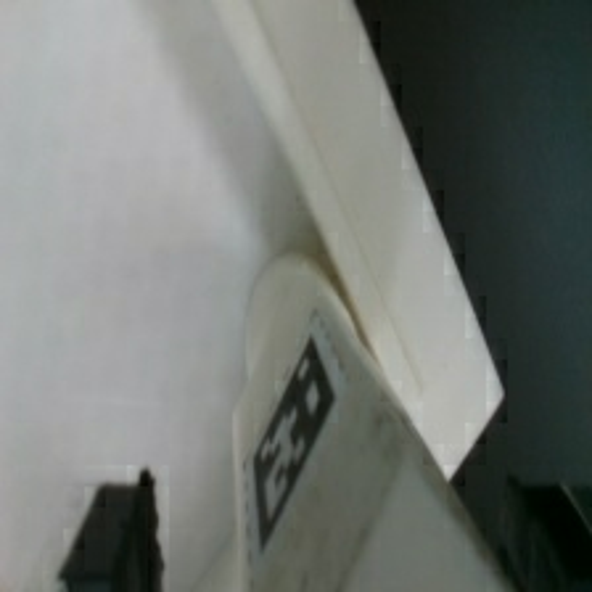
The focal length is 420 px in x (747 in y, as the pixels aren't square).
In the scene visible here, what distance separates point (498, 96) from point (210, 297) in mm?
111

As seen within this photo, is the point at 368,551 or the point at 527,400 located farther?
the point at 527,400

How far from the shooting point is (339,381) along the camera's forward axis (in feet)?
0.25

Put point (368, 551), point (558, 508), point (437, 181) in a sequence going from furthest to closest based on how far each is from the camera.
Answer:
point (437, 181) → point (558, 508) → point (368, 551)

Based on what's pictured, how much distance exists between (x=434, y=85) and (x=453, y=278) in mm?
44

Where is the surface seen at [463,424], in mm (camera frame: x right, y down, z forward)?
(52, 24, 133)

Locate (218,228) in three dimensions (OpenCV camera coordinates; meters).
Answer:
(-0.027, -0.012, 0.138)

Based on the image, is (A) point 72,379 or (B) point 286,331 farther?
(A) point 72,379

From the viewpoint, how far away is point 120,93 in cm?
12.6

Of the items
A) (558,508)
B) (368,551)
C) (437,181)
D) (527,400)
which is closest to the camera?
(368,551)

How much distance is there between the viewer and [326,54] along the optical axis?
112 millimetres

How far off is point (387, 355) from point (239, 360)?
0.169 ft

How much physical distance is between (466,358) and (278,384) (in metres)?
0.07

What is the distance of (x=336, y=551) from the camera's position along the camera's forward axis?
2.27 inches

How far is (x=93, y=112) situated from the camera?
4.95 inches

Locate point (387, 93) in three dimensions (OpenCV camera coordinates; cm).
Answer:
(2.4, -3.1, 11.6)

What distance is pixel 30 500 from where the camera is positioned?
0.453ft

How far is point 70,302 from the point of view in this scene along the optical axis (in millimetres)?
132

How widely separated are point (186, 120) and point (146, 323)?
40 mm

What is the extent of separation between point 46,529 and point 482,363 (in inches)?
5.76

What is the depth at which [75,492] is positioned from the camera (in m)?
0.14

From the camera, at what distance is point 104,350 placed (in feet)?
0.45

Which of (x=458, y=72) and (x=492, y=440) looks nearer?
(x=458, y=72)
